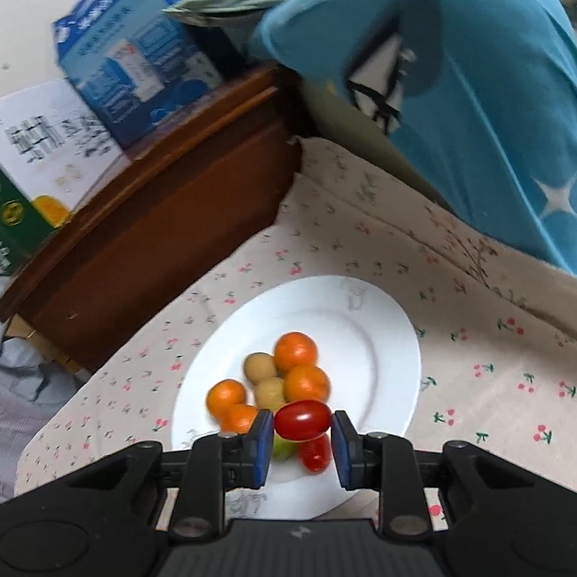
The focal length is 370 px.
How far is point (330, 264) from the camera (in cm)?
33.9
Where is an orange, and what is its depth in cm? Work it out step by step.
Location: (295, 349)
Edge pixels: (274, 356), (315, 344)
Span in pixels = sqrt((315 - 274)^2 + (356 - 344)^2) = 43 px
Physical span ≈ 3.0 cm
Distance from the camera = focal length * physical span / span in pixels = 370 * 3.0 / 43 = 25.8 cm
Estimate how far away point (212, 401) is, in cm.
26.1
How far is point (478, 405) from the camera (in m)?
0.19
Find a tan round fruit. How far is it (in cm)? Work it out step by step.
Location: (259, 366)
Edge pixels: (244, 372), (274, 361)
Span in pixels = sqrt((274 - 244)^2 + (372 - 361)^2) = 32 px
Physical span ≈ 2.4 cm
Distance from the camera = focal length * physical span / span in pixels = 370 * 2.4 / 32 = 27.8 cm
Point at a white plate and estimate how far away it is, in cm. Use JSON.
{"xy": [363, 335], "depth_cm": 26.2}
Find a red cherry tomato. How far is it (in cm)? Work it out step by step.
Location: (306, 420)
Edge pixels: (302, 400), (302, 441)
Span in pixels = 441 - 400 = 41 px
Physical span ≈ 1.7 cm
Distance from the camera = focal length * physical span / span in pixels = 370 * 1.7 / 41 = 15.3 cm
